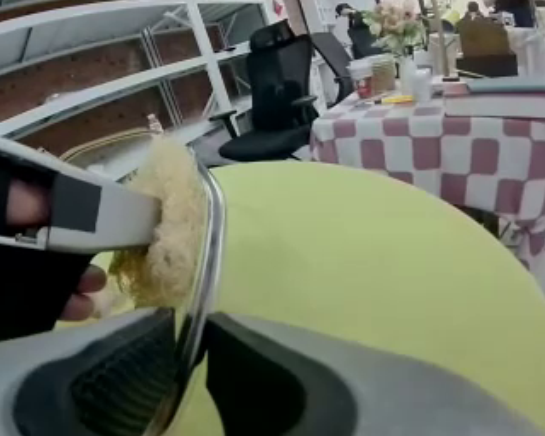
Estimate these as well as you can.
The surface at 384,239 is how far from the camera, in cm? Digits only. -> 21.9
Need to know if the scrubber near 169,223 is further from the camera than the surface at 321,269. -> No.
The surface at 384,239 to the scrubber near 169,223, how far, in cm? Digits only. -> 17.5
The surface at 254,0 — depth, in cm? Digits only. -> 182.0
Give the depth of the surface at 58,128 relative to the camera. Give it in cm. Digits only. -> 122.3
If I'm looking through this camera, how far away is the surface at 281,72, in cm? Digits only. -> 156.4
